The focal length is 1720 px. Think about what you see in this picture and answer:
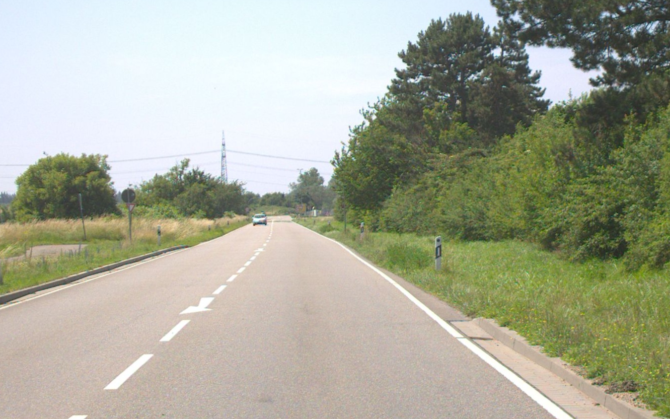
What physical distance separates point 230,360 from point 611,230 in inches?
872

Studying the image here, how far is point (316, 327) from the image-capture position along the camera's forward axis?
2319 cm

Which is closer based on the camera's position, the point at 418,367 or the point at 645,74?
the point at 418,367

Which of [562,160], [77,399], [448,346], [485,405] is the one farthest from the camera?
[562,160]

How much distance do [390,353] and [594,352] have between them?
3281 millimetres

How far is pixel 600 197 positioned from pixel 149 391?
83.4 feet

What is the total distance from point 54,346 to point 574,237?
93.7ft

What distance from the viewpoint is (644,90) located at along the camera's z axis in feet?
133

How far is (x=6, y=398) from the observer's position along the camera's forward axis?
579 inches

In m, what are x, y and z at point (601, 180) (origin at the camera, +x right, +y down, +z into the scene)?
(6.10, -0.66, 39.40)

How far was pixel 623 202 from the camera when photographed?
3854cm

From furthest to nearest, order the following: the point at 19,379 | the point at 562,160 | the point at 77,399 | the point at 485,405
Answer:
the point at 562,160
the point at 19,379
the point at 77,399
the point at 485,405

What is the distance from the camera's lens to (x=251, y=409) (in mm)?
13632

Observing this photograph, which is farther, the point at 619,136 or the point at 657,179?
the point at 619,136

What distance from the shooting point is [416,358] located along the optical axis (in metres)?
18.2

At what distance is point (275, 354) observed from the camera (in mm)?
18996

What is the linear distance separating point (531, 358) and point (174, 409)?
559cm

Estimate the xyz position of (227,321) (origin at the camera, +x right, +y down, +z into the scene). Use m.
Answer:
(-1.52, 1.58, 24.54)

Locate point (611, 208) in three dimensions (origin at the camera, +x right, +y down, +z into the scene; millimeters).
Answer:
(6238, -17, 38758)

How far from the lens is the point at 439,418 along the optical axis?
12907mm

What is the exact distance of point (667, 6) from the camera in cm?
4121

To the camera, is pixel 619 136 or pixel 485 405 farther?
pixel 619 136

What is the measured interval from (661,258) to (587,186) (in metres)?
9.15
